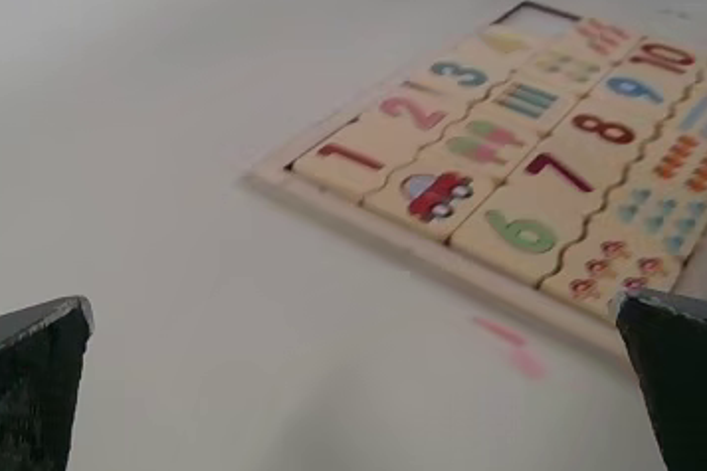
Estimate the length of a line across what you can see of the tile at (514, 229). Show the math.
Real span ≈ 2.6 cm
Edge pixels: (476, 211), (562, 252)
Apparent span = sqrt((562 - 476)^2 + (252 - 211)^2) = 95 px
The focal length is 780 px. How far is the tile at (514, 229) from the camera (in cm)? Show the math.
Depth = focal length * real span / apparent span = 780 * 2.6 / 95 = 21.3 cm
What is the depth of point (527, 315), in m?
0.197
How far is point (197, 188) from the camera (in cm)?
23.0
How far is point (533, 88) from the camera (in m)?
0.289
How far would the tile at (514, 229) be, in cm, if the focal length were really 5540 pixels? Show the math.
Depth = focal length * real span / apparent span = 5540 * 2.6 / 95 = 151.6 cm
